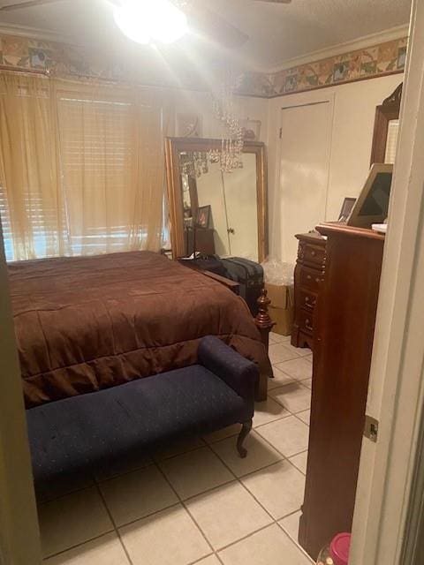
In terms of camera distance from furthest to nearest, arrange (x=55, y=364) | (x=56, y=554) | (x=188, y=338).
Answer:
(x=188, y=338), (x=55, y=364), (x=56, y=554)

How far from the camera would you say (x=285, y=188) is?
4.35 m

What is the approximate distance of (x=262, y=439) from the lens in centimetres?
245

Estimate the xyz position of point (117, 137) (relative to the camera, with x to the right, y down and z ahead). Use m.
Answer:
(-0.84, -1.28, 3.66)

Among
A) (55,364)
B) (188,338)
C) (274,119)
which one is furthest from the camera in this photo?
(274,119)

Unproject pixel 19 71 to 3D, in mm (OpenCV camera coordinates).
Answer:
(-1497, -1648, 3229)

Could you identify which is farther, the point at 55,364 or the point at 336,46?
the point at 336,46

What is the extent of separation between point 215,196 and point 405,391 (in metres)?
3.53

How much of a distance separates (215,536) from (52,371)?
3.61ft

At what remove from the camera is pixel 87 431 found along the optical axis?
1.84 meters

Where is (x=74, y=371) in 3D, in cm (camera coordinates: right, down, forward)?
(-72, 47, 217)

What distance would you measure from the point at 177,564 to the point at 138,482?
509 millimetres

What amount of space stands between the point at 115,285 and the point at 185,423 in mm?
1135

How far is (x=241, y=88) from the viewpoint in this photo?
13.9 ft

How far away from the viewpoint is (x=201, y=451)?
7.64 ft

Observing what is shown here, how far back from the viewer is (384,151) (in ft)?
10.8

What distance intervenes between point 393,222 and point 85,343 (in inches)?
71.2

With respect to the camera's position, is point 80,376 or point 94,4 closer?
point 80,376

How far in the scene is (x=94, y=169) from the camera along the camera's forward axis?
11.9 feet

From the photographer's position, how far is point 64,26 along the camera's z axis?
3.10m

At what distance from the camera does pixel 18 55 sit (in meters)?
3.25

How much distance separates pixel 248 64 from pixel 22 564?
14.4 feet

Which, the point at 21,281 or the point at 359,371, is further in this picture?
the point at 21,281
